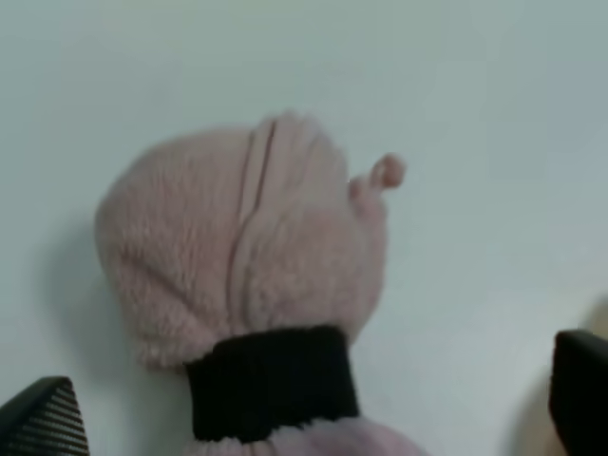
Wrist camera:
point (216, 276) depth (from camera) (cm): 20
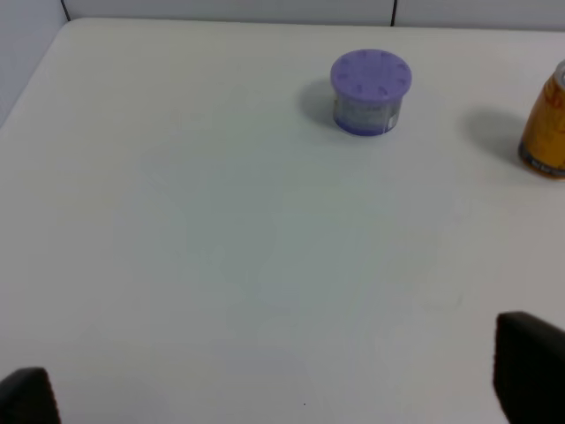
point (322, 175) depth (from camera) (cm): 51
